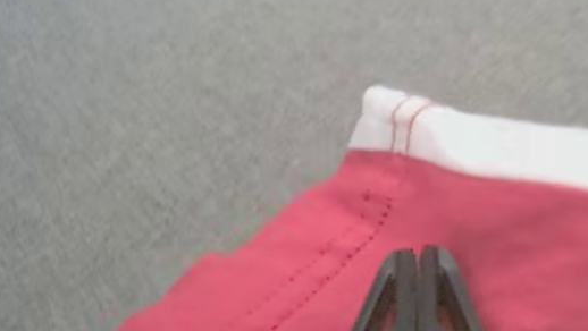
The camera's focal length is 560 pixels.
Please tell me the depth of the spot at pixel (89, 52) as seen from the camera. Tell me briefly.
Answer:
22.2 cm, roughly.
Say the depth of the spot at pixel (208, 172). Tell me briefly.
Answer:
About 16.5 cm from the camera.
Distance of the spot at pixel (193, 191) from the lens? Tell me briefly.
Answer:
About 16.2 cm from the camera.
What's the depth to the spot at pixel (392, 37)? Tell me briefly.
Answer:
Somewhere near 19.1 cm.
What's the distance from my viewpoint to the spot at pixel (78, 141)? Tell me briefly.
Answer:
18.9 cm, roughly.
